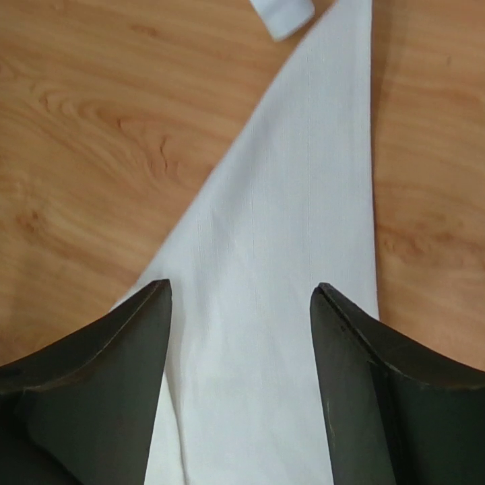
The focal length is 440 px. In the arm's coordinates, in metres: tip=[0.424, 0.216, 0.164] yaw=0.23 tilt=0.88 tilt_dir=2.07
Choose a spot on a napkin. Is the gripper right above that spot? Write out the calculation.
Napkin: at (290, 233)
Spot straight below the gripper: (308, 258)
Error right in the image ≈ -0.012 m
Error up in the image ≈ 0.016 m
Image right, in the arm's axes = (cos(yaw), sin(yaw)) = (cos(0.23), sin(0.23)) = (0.974, 0.228)
Image up, in the arm's axes = (-sin(yaw), cos(yaw)) = (-0.228, 0.974)
Move = error right × image right + error up × image up = -0.012 × (0.974, 0.228) + 0.016 × (-0.228, 0.974) = (-0.015, 0.013) m
Target = tip + move = (0.424, 0.216) + (-0.015, 0.013) = (0.409, 0.229) m
Length of the move = √((-0.015)² + 0.013²) = 0.01985 m
Lined up (within 0.02 m)? 0.01985 < 0.02, so yes
